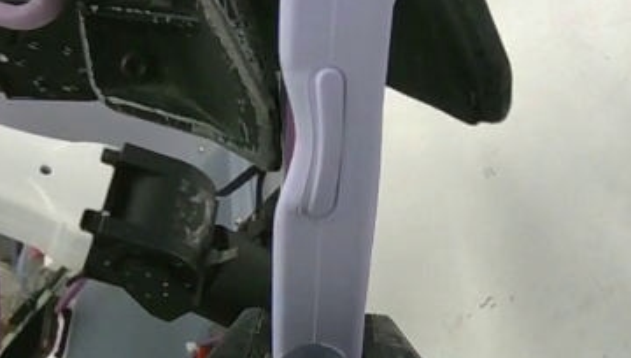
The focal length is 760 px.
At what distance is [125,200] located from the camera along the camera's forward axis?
17.96 inches

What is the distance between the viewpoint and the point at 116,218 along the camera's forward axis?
0.446 m

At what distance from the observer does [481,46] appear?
0.532 feet

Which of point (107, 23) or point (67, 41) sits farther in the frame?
point (67, 41)

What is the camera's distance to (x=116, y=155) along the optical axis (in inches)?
18.49

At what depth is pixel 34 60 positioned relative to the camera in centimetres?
31.6

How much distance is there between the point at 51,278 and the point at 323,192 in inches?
38.21

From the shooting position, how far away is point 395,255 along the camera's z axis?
1.552 feet

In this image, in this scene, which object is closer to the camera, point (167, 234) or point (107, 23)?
point (107, 23)

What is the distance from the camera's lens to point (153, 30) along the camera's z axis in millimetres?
194

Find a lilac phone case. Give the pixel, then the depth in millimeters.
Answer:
(337, 78), 94 millimeters

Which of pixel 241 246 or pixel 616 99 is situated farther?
pixel 241 246

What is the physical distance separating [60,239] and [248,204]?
23.4 cm

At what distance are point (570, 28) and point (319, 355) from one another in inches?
15.26

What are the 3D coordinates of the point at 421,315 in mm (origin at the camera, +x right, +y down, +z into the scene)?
(60, 77, 427)

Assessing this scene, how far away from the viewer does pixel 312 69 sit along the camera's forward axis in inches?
3.72

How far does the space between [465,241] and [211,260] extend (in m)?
0.161

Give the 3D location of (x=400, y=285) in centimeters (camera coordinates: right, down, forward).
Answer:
(5.1, 6.4, 45.5)
